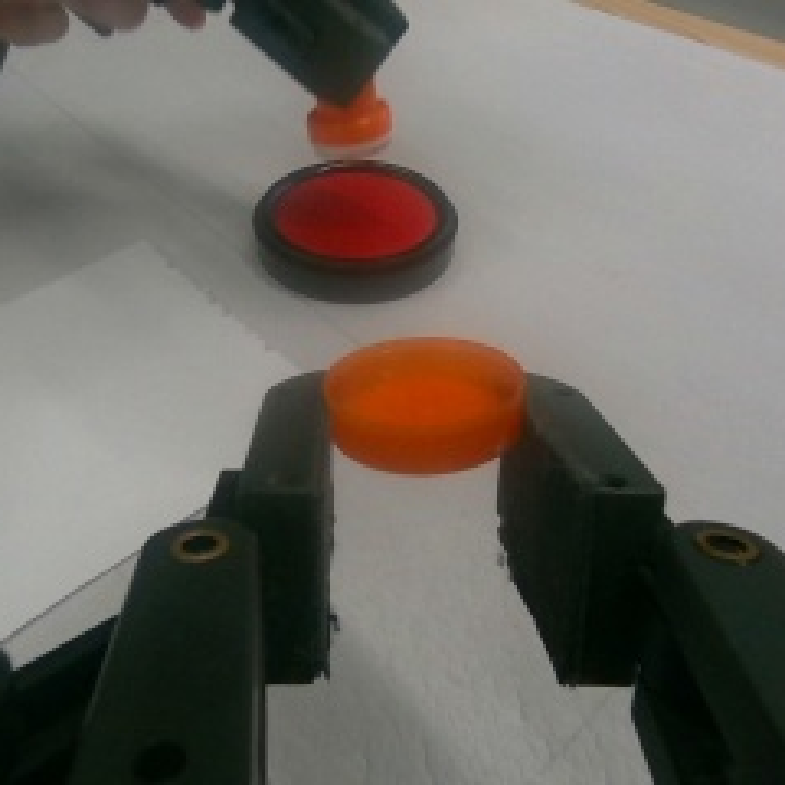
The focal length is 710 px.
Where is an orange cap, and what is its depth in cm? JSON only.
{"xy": [348, 129], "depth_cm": 21.4}
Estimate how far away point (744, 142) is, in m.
0.303
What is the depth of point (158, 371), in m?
0.205
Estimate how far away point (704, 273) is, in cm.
23.9
